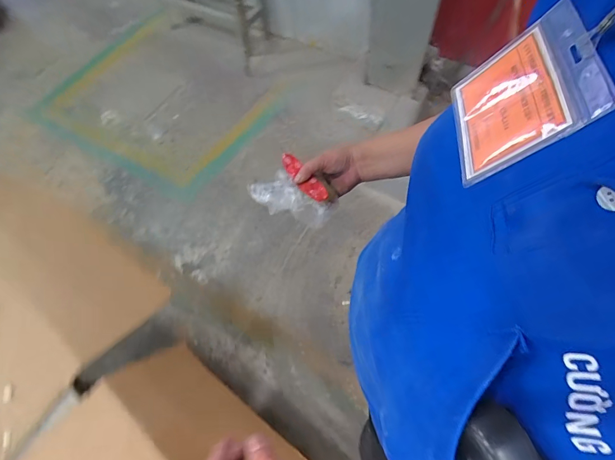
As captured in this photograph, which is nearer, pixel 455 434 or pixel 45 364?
pixel 455 434

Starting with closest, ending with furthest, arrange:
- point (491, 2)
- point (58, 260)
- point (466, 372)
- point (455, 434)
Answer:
point (455, 434) → point (466, 372) → point (58, 260) → point (491, 2)

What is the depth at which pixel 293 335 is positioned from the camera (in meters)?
1.328

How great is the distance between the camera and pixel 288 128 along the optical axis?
1.731 meters

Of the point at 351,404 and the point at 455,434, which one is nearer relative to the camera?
the point at 455,434

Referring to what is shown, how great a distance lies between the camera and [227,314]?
1.350 meters

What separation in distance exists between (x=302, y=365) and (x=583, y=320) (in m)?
1.237

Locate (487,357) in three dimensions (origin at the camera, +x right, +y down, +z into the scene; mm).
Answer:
(83, 59, 163)

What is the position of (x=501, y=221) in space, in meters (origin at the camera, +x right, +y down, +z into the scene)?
(0.107, -0.004, 0.196)

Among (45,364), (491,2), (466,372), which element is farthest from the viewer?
(491,2)

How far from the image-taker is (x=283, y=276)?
143.2 cm

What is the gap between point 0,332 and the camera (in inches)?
28.16

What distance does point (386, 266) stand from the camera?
0.315 meters

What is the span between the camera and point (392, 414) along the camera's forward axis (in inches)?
8.21

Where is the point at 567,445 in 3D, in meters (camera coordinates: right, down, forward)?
(0.103, 0.085, 0.139)

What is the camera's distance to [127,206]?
162.6 centimetres

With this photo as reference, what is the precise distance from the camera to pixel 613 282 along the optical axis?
0.460ft

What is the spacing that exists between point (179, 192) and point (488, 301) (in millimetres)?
1618

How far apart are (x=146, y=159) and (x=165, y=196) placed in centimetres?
24.0

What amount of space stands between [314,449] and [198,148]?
4.532 feet

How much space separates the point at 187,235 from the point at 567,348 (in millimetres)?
1541

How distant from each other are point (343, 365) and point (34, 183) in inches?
71.28

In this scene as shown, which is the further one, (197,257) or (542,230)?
(197,257)
